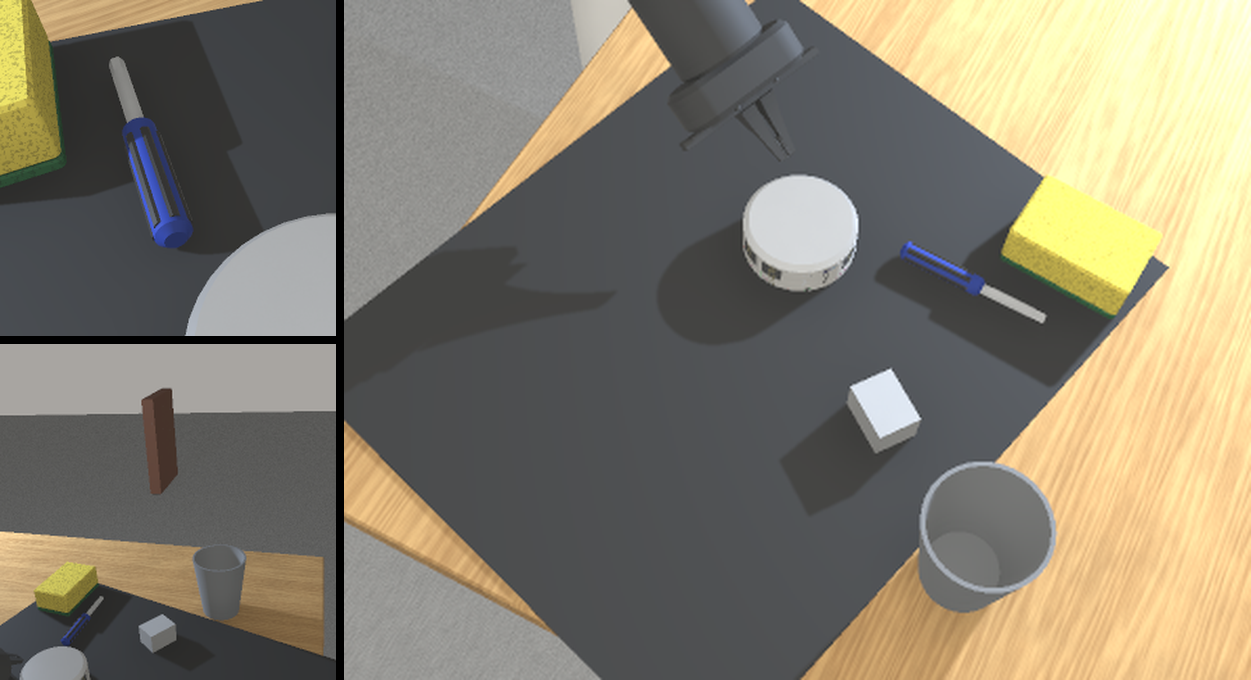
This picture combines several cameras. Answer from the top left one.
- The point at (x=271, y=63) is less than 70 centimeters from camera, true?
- yes
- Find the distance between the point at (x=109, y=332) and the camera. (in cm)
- about 23.9 centimeters
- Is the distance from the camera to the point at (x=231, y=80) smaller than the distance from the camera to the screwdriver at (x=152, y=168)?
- no
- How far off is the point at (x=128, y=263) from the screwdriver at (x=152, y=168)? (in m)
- about 0.037 meters
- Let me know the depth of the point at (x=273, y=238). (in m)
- about 0.204 meters
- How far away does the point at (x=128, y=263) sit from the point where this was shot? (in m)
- about 0.257 meters
